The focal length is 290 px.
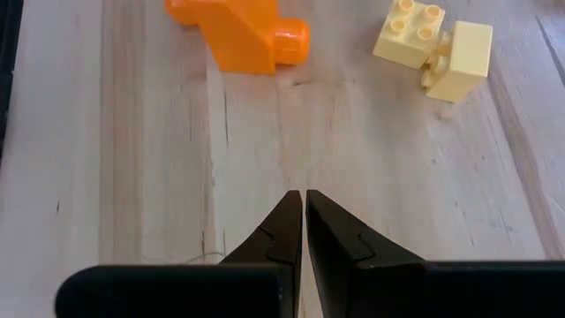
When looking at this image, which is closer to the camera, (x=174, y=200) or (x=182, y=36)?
(x=174, y=200)

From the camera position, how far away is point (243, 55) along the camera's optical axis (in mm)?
172

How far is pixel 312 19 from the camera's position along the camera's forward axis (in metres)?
0.20

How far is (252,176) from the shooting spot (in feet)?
0.57

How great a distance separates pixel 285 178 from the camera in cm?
17.2

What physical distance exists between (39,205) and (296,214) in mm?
183

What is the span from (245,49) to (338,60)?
2.46 inches

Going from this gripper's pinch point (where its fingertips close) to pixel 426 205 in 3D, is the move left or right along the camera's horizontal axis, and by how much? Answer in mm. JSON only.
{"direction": "right", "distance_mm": 72}

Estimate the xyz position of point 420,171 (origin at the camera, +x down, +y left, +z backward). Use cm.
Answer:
(0.9, -8.2, -16.7)

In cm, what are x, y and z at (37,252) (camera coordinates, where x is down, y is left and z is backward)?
(5.7, 14.6, -17.1)

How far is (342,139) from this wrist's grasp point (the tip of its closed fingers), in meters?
0.08

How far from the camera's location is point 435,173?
0.546 feet

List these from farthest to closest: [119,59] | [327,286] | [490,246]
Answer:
[119,59], [490,246], [327,286]

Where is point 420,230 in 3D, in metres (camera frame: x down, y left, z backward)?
(0.041, -0.078, -0.159)

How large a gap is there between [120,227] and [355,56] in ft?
0.60

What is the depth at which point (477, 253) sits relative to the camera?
154mm

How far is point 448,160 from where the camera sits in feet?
0.55

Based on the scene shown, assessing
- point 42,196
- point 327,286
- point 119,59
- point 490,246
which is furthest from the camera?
point 119,59

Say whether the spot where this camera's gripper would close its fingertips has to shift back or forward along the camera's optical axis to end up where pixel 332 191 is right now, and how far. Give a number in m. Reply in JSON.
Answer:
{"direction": "forward", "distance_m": 0.059}

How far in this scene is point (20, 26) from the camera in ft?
0.70

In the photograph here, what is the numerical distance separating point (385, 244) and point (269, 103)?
13.5cm

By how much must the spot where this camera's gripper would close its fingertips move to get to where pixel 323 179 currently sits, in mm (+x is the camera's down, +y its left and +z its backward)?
(-5, -15, -61)

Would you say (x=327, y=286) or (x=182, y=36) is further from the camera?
(x=182, y=36)

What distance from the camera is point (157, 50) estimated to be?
0.660ft

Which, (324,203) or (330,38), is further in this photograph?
(330,38)

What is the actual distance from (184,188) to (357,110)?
0.12 meters

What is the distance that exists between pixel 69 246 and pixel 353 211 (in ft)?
0.56
